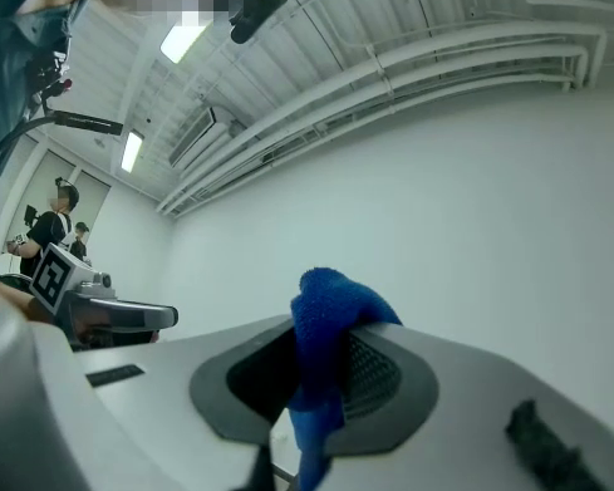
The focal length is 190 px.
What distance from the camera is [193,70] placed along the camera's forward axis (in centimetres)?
114.8

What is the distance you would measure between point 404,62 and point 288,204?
1490mm

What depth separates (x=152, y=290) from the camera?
3163mm

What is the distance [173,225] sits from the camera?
3.75 m

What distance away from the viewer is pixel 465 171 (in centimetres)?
79.6

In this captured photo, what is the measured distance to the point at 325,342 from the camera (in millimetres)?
80

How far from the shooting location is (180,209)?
11.565 ft

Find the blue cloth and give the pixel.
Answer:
(327,300)

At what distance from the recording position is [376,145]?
48.03 inches

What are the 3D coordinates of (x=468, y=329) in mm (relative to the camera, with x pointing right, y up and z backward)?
(675, -377, -627)

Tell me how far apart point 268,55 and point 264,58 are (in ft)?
0.13

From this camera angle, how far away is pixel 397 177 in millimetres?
1046

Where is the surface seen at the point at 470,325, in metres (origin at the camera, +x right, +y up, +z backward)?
(0.682, -0.362, -0.628)

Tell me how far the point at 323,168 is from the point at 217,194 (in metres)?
1.68

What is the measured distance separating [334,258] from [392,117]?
1187 mm

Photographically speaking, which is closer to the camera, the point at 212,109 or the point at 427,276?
the point at 427,276

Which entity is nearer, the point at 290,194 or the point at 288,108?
the point at 288,108

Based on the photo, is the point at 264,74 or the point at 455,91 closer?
the point at 455,91
